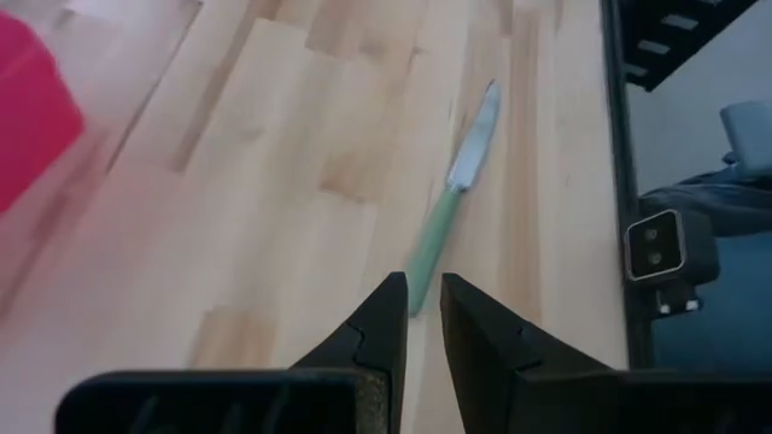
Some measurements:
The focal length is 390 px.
From the viewpoint of this photo, the silver blade located at (473, 152) is 30 cm away.
The off-center distance of the silver blade located at (473, 152) from the gripper centerline is 5 cm to the right.
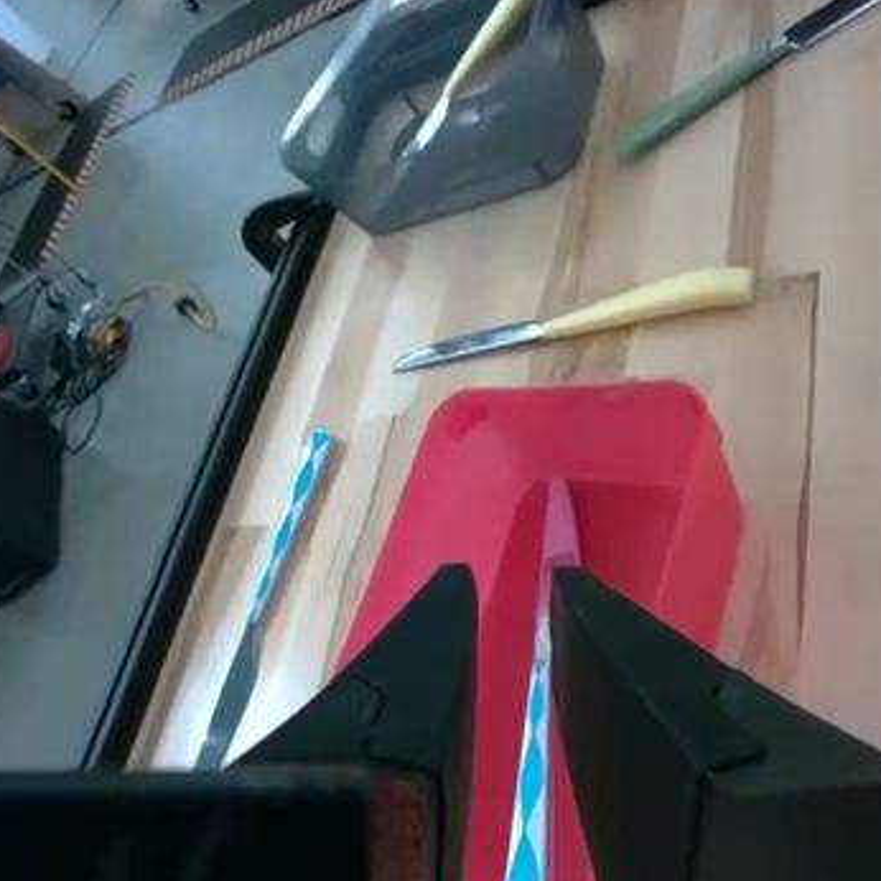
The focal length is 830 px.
From the viewpoint of this photo, the yellow knife located at (698, 291) is 38 cm away.
The off-center distance of the yellow knife located at (698, 291) from the gripper centerline is 11 cm to the right.
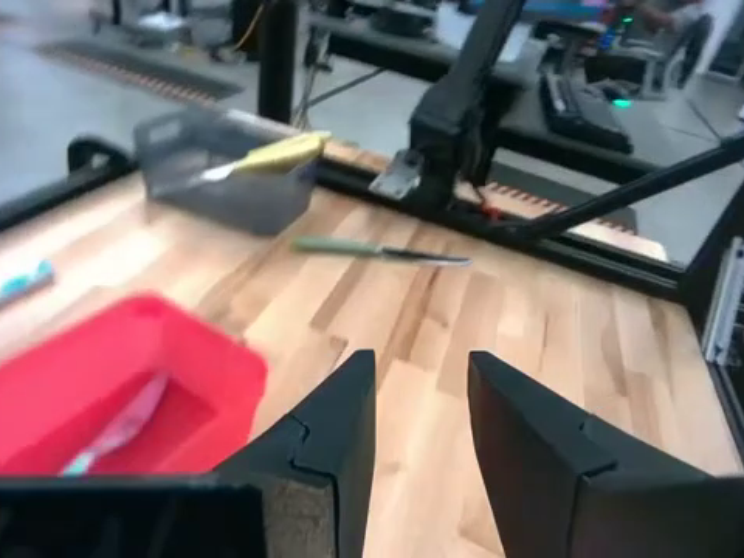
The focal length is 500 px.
From the viewpoint of this photo, the slim utensil located at (123, 427) is 32 cm away.
The off-center distance of the slim utensil located at (123, 427) from the gripper centerline is 17 cm to the left.
